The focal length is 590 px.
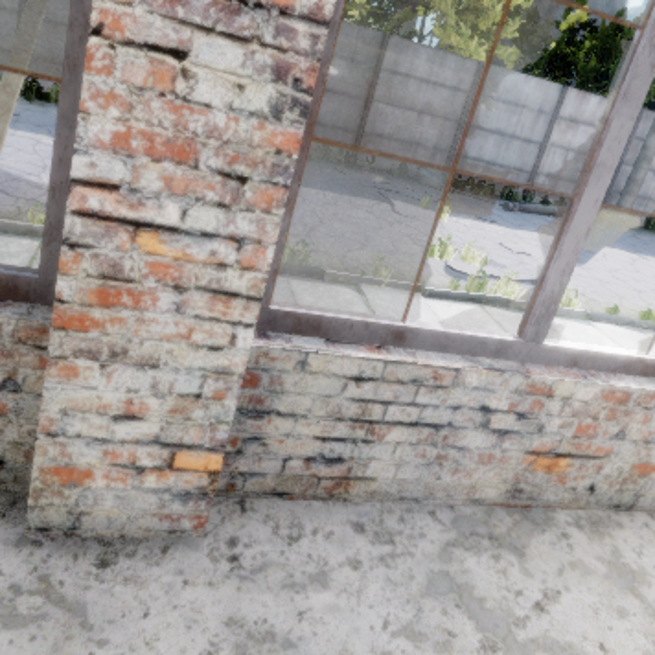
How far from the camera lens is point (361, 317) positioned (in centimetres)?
239

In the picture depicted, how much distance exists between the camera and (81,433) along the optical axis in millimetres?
1970

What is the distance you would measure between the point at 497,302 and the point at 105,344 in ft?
25.9

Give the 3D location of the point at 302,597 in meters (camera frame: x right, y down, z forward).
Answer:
(-0.08, 0.90, 2.20)

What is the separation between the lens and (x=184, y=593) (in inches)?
82.5

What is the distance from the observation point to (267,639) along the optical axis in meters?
2.04

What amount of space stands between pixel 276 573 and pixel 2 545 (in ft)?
3.00

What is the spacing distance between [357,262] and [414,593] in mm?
7098

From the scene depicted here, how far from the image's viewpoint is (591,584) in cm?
262

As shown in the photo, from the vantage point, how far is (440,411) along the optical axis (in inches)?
99.9

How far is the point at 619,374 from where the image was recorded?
282 centimetres

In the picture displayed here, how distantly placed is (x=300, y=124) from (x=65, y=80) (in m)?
0.75

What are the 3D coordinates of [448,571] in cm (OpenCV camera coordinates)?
(47, 93, 248)

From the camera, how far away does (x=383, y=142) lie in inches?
664

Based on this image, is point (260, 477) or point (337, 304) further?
point (337, 304)

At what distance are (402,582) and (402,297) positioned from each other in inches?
237

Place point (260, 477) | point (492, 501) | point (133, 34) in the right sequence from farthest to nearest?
point (492, 501), point (260, 477), point (133, 34)

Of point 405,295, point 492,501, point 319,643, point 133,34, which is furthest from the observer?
point 405,295

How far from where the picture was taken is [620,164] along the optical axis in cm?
1897

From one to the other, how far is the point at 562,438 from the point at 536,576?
59 centimetres

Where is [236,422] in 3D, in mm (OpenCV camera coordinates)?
(-346, 341, 2332)

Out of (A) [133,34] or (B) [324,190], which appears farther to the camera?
(B) [324,190]

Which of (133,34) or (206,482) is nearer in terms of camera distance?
(133,34)
